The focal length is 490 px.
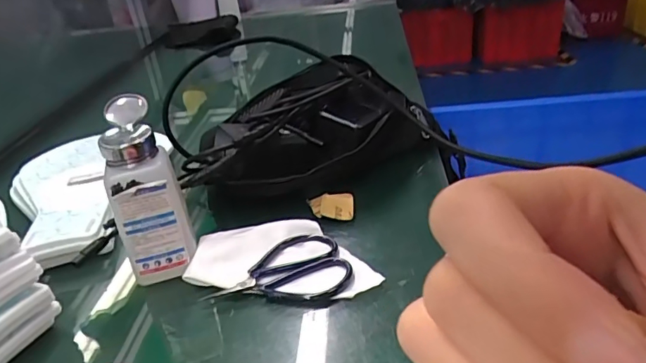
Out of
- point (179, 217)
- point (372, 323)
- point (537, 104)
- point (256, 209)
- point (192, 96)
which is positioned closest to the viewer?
point (372, 323)

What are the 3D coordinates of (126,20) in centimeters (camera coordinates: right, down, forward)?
(-50.9, -41.6, 127.5)

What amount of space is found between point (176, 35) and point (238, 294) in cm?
89.0

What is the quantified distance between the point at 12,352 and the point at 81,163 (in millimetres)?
274

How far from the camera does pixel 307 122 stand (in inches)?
21.58

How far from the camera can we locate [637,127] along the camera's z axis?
79.2 centimetres

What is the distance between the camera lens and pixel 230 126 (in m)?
0.511

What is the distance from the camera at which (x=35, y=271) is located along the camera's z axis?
35.2cm

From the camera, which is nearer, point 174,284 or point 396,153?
point 174,284

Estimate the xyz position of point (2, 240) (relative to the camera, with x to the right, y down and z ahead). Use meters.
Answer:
(-0.217, 0.040, 0.334)

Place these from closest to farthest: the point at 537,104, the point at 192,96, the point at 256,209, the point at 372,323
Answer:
the point at 372,323 < the point at 256,209 < the point at 537,104 < the point at 192,96

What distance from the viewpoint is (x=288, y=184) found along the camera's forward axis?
474 mm

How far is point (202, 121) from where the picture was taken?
1.493m

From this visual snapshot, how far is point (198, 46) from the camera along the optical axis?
1.111m

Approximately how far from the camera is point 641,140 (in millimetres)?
798

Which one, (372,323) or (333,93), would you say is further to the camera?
(333,93)

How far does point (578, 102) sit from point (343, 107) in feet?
1.477

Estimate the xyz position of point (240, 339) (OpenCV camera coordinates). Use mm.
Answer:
(-60, 115, 358)

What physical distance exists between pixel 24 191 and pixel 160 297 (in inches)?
9.60

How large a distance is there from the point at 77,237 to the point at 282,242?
184 millimetres

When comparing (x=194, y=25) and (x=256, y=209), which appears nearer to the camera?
(x=256, y=209)

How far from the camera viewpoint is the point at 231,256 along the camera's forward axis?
0.417 m

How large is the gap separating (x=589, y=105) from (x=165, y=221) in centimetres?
69.6
